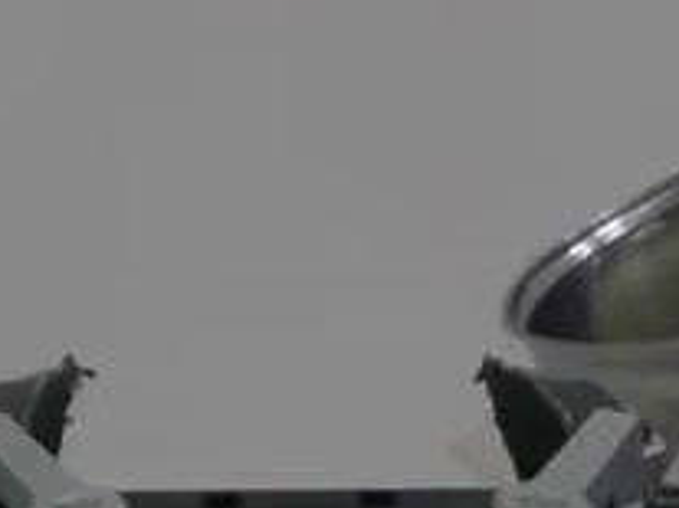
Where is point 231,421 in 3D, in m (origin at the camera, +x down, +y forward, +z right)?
(0.103, 0.686, -0.069)

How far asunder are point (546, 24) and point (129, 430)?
362mm

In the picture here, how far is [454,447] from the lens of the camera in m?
0.706

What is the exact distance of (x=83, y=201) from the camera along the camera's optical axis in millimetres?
648

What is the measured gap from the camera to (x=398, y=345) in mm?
692

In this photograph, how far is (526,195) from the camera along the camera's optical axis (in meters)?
0.688

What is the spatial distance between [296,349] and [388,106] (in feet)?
0.528

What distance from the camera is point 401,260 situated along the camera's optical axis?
68.3 centimetres

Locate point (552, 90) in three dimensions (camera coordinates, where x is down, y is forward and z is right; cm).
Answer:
(-10.3, 68.1, 13.1)

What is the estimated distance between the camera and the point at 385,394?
0.696 m

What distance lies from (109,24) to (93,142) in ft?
0.237

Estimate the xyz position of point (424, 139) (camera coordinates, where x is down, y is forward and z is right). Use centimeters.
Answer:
(-7.2, 67.4, 5.1)

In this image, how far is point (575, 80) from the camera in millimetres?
682

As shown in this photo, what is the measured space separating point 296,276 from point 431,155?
112 millimetres

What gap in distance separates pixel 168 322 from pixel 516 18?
28.6 centimetres

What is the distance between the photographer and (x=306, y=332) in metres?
0.683

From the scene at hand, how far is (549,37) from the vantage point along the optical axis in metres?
0.676

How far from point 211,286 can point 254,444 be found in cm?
10.3
